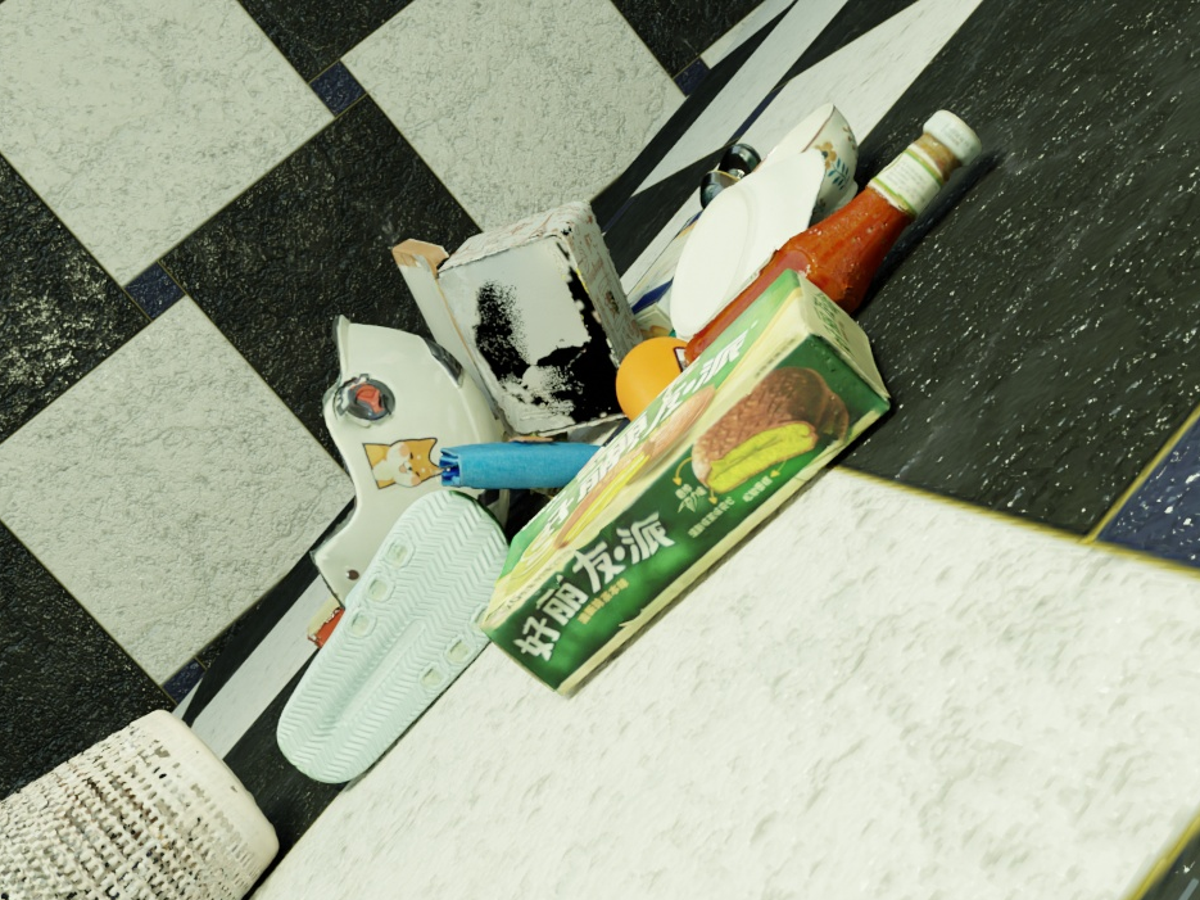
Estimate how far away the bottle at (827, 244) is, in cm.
69.6
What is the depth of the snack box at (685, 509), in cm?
63.3
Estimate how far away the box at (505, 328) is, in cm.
105.8
